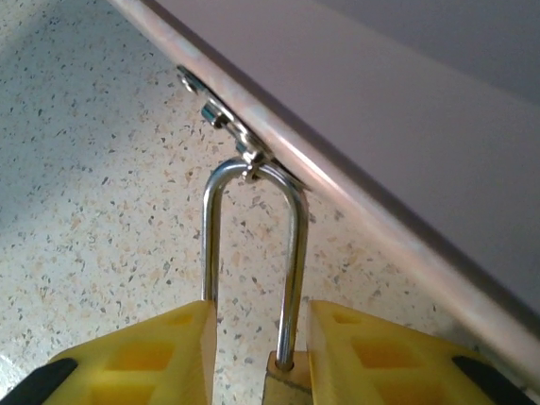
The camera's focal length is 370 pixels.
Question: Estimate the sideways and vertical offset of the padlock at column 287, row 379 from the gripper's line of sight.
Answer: 0.006 m to the right and 0.013 m down

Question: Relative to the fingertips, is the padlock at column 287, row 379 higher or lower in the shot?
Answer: lower

